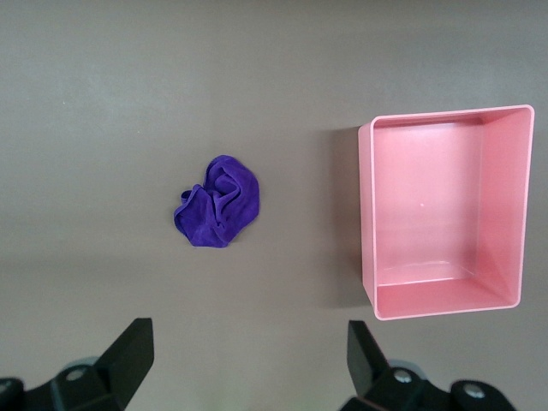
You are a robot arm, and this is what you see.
If an object at the centre and the pink bin near (443,175) were listed from left to right, would the pink bin near (443,175) be listed after or before the centre object?
Answer: after
Which way should a virtual pan shift the view, left or right, so that the pink bin near (443,175) drifts toward the centre?
Answer: right
